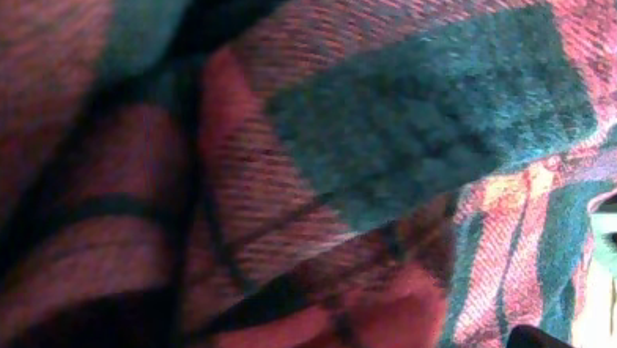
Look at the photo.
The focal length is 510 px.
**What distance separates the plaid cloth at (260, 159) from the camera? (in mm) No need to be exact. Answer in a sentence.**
From where the picture was taken, the plaid cloth at (260, 159) is about 71 millimetres away.

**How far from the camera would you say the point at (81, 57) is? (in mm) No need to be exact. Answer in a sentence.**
The estimated depth of the point at (81, 57) from the camera is 66 millimetres.

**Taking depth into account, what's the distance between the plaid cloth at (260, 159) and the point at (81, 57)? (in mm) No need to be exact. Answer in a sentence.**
From the plaid cloth at (260, 159) to the point at (81, 57) it is 28 millimetres.

